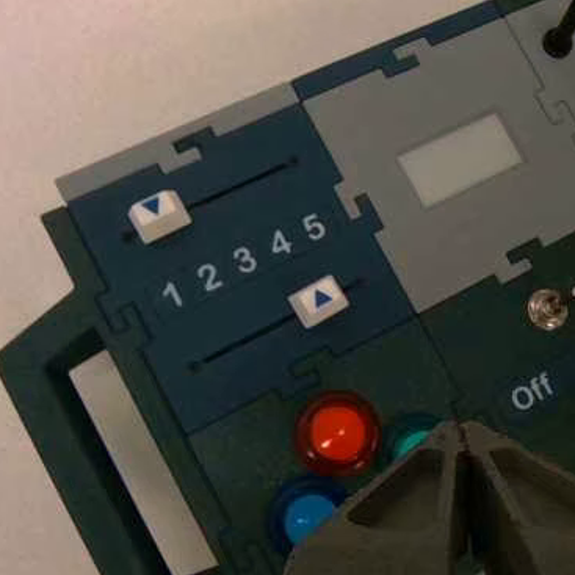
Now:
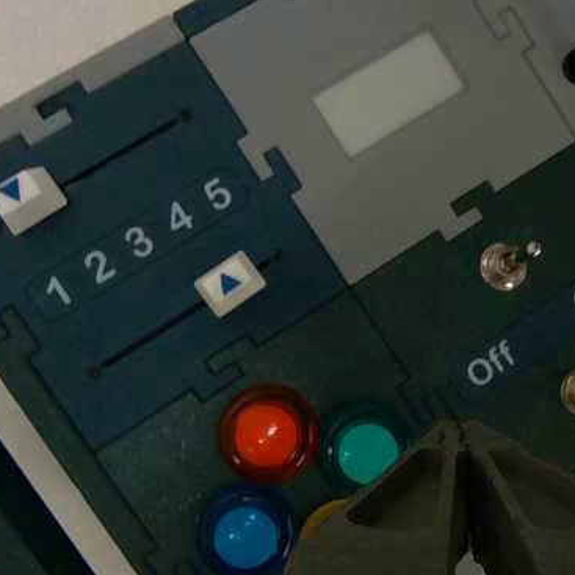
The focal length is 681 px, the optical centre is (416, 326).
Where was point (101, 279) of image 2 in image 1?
[209, 288]
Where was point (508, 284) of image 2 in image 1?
[550, 324]
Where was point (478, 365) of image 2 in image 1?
[521, 392]
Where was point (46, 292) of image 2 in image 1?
[162, 294]
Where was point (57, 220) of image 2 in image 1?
[181, 235]
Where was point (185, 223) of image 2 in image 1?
[285, 248]
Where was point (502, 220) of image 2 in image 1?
[548, 271]
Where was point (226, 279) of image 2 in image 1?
[319, 295]
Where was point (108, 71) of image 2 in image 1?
[235, 121]
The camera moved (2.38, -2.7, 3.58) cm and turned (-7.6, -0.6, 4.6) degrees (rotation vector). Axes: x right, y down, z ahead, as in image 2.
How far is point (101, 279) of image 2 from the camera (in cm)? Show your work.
In image 1: (209, 288)
Lens distortion: small
Without the rotation = (209, 288) rotated by (7.6, 0.6, -4.6) degrees = (208, 213)
Shift in x = 208 − 101 = 107 px
Pixels from centre = 208 − 416 = -208 px
Depth = (focal length × move right − pixels from centre × move ahead) ÷ shift = (681 × 2.38 − (-208) × 3.58) ÷ 107 = (1620.78 − (-744.64)) ÷ 107 = 2365.42 ÷ 107 = 22.1 cm
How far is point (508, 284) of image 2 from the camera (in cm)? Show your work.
In image 1: (550, 324)
Lens distortion: small
Without the rotation = (550, 324) rotated by (7.6, 0.6, -4.6) degrees = (555, 222)
Shift in y = 222 − 284 = -62 px
Pixels from centre = 222 − 326 = -104 px
Depth = (focal length × move down − pixels from centre × move ahead) ÷ shift = (681 × (-2.7) − (-104) × 3.58) ÷ (-62) = (-1838.7 − (-372.32)) ÷ (-62) = -1466.38 ÷ (-62) = 23.7 cm
